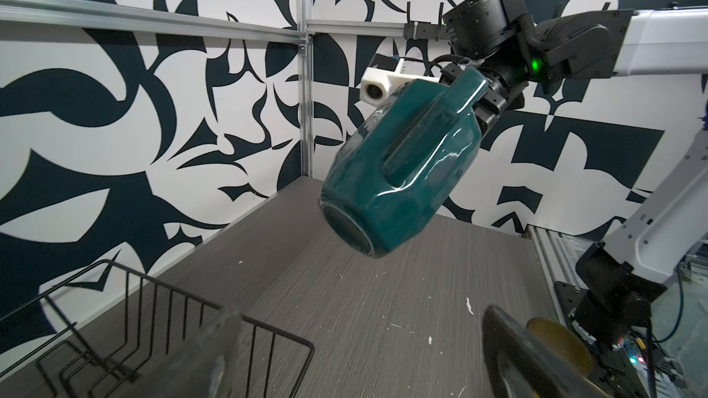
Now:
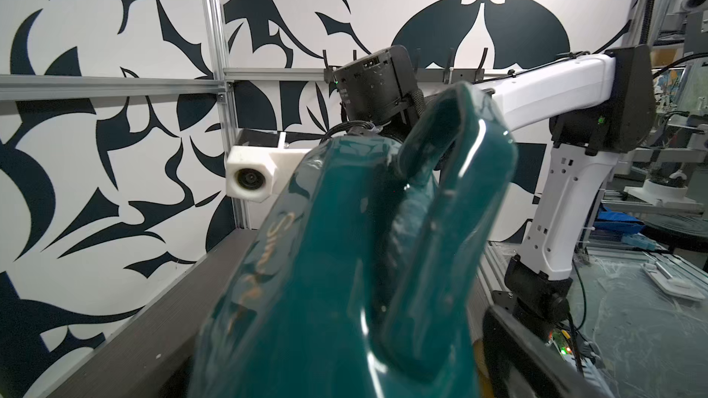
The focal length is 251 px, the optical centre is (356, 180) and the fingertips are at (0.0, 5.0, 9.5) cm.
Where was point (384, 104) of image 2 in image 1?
[488, 36]
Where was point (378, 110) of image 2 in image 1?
[482, 42]
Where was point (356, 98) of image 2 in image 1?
[462, 35]
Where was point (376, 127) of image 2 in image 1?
[473, 62]
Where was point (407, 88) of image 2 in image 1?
[515, 15]
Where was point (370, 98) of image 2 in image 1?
[475, 32]
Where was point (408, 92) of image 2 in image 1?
[515, 19]
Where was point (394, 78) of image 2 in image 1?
[500, 9]
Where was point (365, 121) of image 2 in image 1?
[464, 56]
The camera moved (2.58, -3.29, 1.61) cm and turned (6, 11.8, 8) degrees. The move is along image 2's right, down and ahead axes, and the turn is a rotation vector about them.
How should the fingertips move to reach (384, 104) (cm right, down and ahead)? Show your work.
Match in image 1: (488, 36)
Lens distortion: small, but non-square pixels can throw off triangulation
Depth by eye: about 21.5 cm
Right of the camera: about 2.4 cm
Down from the camera: about -6.1 cm
From the fingertips = (right, down, depth) - fingertips = (2.4, -6.1, 21.5) - (0.0, 5.0, 9.5) = (2.4, -11.1, 12.0) cm
Between the fingers? no
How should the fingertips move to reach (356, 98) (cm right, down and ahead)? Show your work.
Match in image 1: (462, 35)
Lens distortion: small, but non-square pixels can throw off triangulation
Depth by eye: about 21.9 cm
Right of the camera: about 0.0 cm
Down from the camera: about -6.7 cm
From the fingertips = (right, down, depth) - fingertips = (0.0, -6.7, 21.9) - (0.0, 5.0, 9.5) = (0.0, -11.7, 12.4) cm
Between the fingers? no
